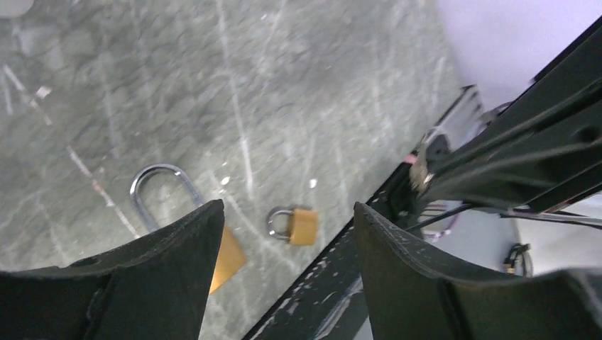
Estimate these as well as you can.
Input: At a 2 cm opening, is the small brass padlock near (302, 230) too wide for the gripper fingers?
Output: Yes
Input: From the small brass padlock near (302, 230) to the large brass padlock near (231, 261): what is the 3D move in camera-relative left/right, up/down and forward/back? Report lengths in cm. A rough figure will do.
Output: Left by 6 cm; down by 2 cm; back by 6 cm
